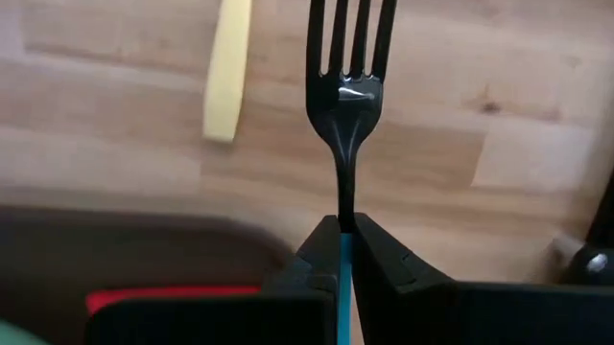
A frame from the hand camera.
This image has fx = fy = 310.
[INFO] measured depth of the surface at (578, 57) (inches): 7.3
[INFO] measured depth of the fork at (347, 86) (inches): 3.8
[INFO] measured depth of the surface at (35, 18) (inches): 6.6
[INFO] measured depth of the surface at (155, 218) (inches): 7.0
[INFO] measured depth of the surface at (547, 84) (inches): 7.4
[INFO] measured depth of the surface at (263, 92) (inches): 7.2
